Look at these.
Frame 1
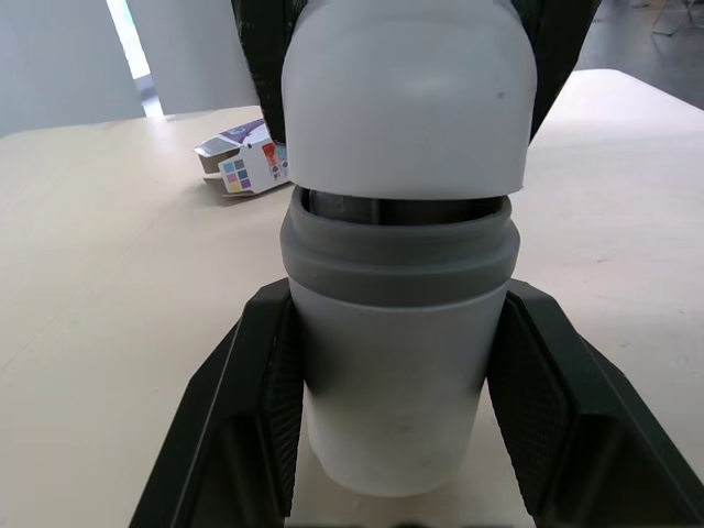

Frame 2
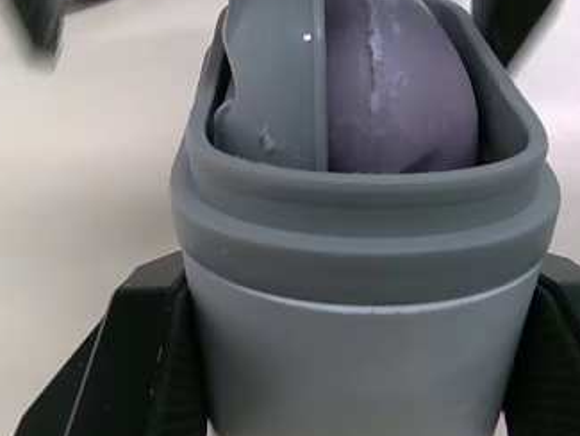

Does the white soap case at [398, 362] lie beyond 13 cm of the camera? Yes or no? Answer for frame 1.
no
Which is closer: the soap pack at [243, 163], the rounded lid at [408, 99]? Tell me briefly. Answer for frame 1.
That's the rounded lid.
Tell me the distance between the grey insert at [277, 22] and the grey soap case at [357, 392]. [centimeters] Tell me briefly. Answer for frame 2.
Around 3.9 cm, point to point.
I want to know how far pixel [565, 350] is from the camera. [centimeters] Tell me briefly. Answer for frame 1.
6.5 cm from the camera.
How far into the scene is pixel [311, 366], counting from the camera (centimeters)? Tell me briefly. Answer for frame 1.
That's 8.2 cm.
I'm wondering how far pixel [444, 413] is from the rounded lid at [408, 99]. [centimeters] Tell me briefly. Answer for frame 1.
Straight line: 5.6 cm.
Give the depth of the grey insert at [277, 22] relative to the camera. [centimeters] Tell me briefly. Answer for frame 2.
About 7.3 cm from the camera.
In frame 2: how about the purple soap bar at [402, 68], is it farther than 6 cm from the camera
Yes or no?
yes
